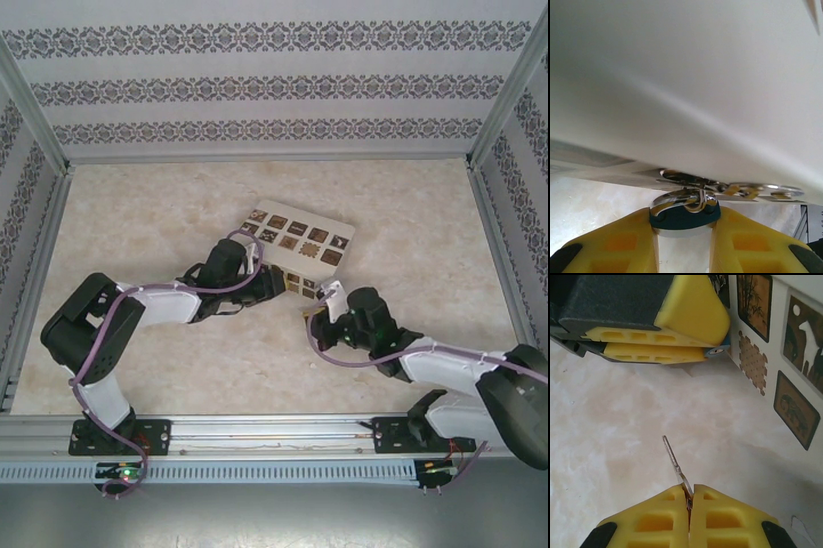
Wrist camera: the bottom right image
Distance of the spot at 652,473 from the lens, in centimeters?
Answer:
16.8
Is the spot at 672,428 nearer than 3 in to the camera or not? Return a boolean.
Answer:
False
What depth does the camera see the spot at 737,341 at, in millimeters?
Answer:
128
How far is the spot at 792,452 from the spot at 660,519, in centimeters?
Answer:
10.6
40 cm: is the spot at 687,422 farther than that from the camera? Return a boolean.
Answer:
False
